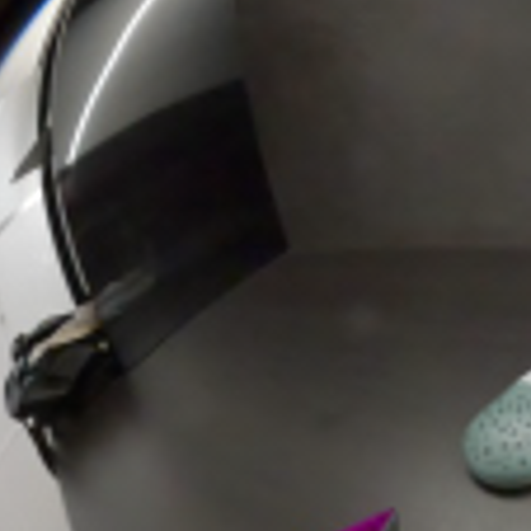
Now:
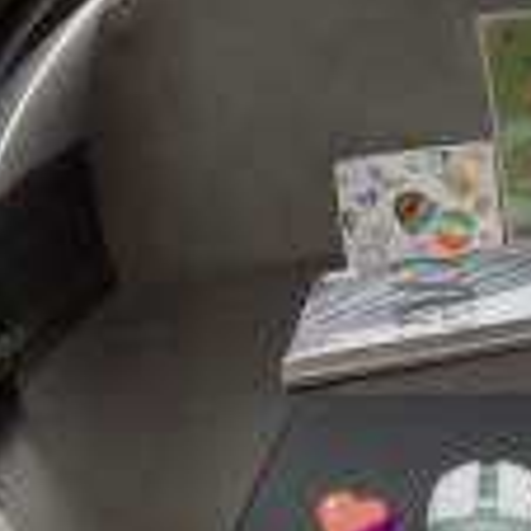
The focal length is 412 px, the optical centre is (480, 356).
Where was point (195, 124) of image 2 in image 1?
[438, 49]
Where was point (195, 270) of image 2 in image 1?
[421, 240]
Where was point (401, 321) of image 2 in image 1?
out of view
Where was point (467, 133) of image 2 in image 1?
out of view
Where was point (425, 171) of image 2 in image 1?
out of view
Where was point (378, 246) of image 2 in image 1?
out of view
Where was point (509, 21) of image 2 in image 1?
out of view
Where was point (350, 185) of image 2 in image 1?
out of view
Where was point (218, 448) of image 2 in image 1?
out of view
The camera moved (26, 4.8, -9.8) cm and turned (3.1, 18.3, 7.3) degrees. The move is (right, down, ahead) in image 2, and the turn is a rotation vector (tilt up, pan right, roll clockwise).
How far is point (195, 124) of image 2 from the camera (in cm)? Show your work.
Match in image 1: (438, 49)
Lens distortion: too large to triangulate
Estimated depth ≈ 48.4 cm
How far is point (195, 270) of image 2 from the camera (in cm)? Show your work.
Match in image 1: (421, 240)
Lens distortion: too large to triangulate
Estimated depth ≈ 63.6 cm
